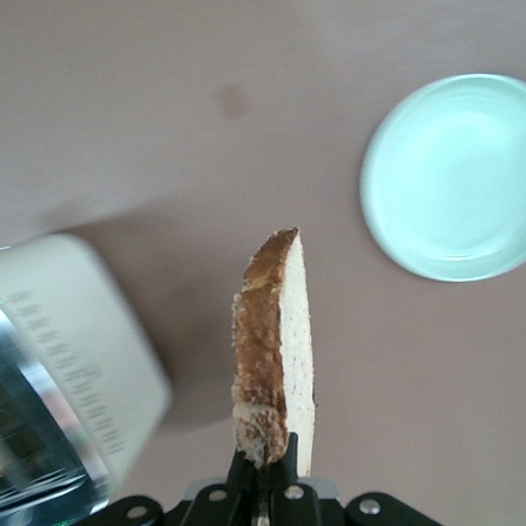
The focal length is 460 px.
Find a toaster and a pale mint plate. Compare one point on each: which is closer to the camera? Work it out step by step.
Toaster: at (24, 388), depth ≈ 36.0 cm
Pale mint plate: at (471, 177), depth ≈ 46.0 cm
Comparison: 36.0 < 46.0
Answer: toaster
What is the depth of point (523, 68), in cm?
43.3
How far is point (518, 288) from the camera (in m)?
0.499
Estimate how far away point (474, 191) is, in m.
0.464
